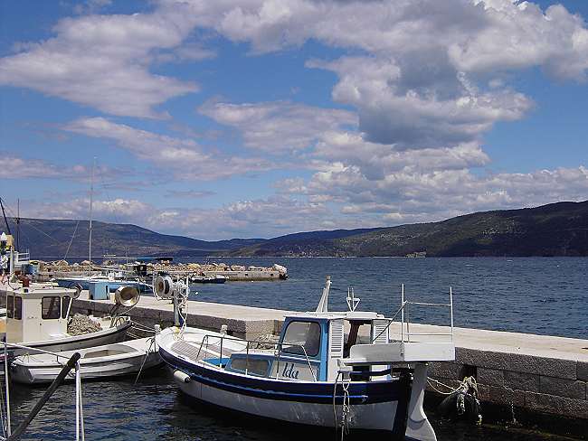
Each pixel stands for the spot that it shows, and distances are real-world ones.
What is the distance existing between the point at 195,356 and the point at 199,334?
106 inches

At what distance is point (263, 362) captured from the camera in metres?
13.7

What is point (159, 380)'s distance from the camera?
17.9m

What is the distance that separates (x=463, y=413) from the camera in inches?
514

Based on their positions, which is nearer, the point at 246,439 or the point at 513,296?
the point at 246,439

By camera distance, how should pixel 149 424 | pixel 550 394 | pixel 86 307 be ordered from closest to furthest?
1. pixel 550 394
2. pixel 149 424
3. pixel 86 307

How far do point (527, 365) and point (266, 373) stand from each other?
5.10 meters

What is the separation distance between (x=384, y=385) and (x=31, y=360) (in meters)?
10.4

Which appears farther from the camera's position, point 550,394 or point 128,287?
point 128,287

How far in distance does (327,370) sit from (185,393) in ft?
14.7

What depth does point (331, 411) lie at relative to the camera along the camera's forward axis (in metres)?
12.2

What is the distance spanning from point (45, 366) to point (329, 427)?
8308 mm

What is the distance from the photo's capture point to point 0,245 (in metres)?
34.4

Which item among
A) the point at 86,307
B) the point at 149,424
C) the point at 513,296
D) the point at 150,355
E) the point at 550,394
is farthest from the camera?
the point at 513,296

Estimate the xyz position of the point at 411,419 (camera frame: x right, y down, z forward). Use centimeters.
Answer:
(205, 350, 1151)

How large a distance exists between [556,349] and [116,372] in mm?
11176

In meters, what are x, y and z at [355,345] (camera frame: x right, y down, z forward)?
(1.11, 2.28, 11.97)

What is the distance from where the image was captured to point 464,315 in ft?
125

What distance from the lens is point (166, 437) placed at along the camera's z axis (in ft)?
43.9

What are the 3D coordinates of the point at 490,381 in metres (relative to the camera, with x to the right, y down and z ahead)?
(3.89, 3.19, 12.97)

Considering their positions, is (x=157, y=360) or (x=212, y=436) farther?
(x=157, y=360)

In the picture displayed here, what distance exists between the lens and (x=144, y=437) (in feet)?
43.9

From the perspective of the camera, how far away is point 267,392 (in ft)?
42.7
